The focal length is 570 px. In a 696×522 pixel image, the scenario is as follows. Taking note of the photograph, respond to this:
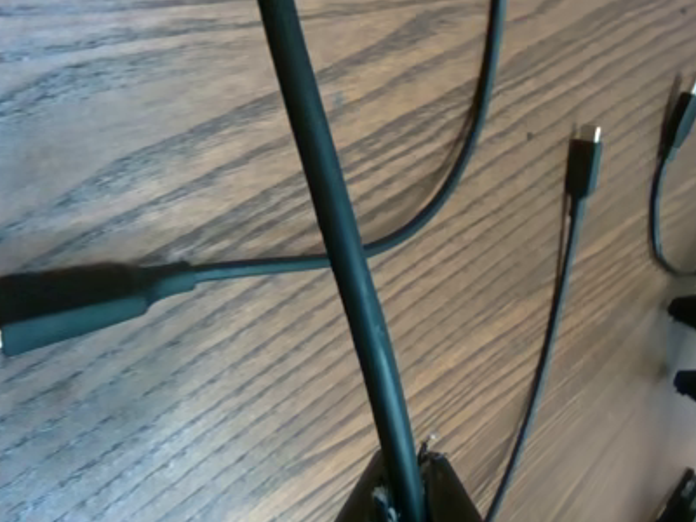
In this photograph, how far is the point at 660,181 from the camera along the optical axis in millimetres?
312

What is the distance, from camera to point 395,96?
0.167 metres

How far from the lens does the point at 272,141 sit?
0.144 meters

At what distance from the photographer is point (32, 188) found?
0.375ft

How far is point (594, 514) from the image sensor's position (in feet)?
1.245

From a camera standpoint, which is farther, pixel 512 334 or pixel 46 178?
pixel 512 334

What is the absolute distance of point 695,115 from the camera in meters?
0.312

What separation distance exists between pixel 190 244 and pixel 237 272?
0.55 inches

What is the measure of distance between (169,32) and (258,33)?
0.021 metres

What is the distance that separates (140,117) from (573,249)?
0.201 metres

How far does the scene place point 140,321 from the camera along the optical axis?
0.133m

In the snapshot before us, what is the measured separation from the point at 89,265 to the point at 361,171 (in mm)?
75

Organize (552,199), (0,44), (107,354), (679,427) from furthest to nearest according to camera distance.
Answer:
(679,427) > (552,199) > (107,354) > (0,44)

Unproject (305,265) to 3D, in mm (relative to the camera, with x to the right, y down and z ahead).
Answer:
(-11, 1, 159)

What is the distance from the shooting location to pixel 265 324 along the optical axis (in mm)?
156

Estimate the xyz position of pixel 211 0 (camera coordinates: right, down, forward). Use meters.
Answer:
(-0.029, -0.056, 0.127)

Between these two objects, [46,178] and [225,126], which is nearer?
[46,178]

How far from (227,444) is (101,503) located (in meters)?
0.032

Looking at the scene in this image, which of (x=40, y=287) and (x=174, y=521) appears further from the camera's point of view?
(x=174, y=521)

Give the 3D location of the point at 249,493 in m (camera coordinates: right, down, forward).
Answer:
(-0.028, 0.068, 0.166)

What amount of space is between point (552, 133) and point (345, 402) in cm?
13.7

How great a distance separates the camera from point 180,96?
0.128 meters

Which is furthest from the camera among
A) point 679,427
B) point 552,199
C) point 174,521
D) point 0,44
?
point 679,427
